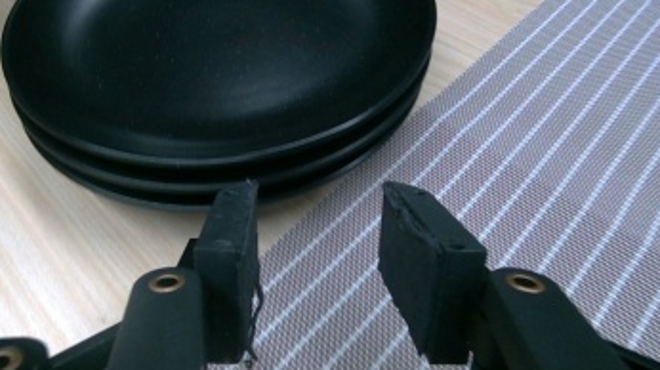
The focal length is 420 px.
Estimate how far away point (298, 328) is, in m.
0.162
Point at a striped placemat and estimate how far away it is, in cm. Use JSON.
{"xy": [544, 147], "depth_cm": 20.7}
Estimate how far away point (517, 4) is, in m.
0.276
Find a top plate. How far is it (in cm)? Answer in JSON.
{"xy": [199, 61], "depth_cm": 22.0}
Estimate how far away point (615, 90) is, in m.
0.228
